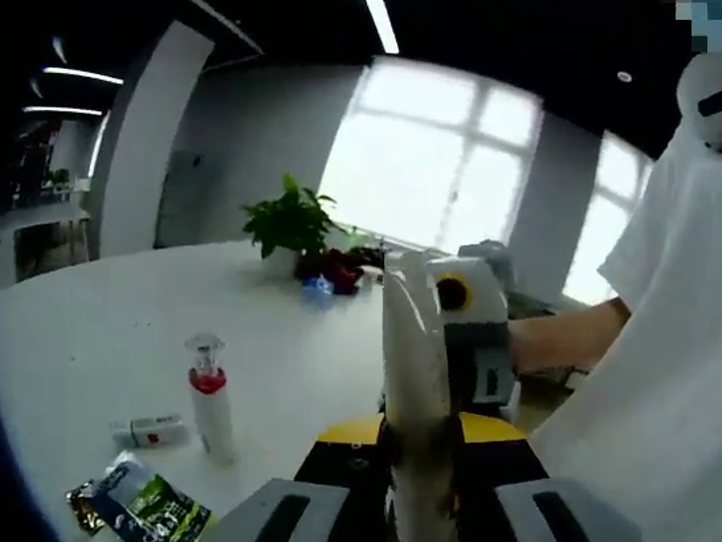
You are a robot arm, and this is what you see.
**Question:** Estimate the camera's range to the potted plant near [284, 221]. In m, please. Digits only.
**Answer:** 1.0

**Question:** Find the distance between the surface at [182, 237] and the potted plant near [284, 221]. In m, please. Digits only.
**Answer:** 2.6

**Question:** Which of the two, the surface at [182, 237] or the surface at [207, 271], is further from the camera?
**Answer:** surface at [182, 237]

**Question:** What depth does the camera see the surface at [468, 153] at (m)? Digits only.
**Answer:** 2.1

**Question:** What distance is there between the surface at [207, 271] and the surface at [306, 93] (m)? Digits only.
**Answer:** 2.3

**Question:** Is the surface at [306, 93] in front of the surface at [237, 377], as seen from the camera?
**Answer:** no

